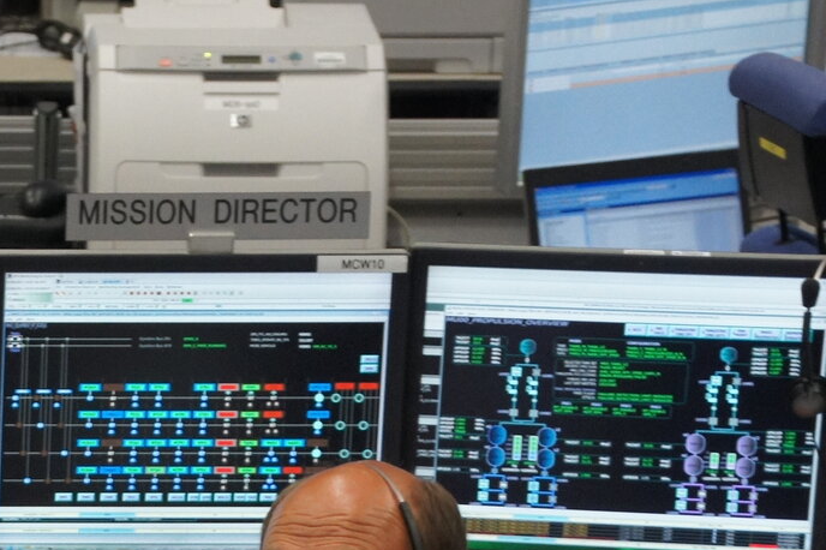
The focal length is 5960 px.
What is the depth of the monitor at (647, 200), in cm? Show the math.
Edges: (527, 217), (740, 197)
Real span ≈ 29.2 cm
Span in pixels = √((740 − 527)² + (217 − 197)²) = 214 px
Depth = focal length × real span / span in pixels = 5960 × 29.2 / 214 = 813.2 cm
